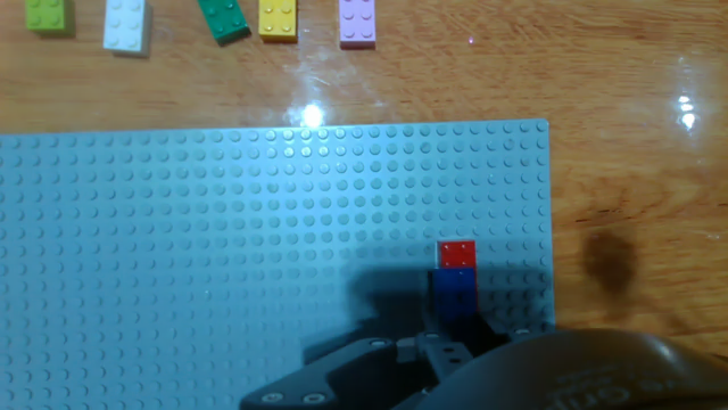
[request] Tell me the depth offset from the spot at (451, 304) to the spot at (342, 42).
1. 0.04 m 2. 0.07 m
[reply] 1
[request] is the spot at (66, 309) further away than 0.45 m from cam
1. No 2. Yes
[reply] 1
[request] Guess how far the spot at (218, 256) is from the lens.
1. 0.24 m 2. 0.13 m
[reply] 1
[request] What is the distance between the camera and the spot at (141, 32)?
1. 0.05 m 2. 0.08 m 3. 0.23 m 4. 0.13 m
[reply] 3
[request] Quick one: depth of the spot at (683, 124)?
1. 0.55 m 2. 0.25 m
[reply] 2
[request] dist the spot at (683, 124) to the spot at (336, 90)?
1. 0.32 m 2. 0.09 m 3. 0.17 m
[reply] 3
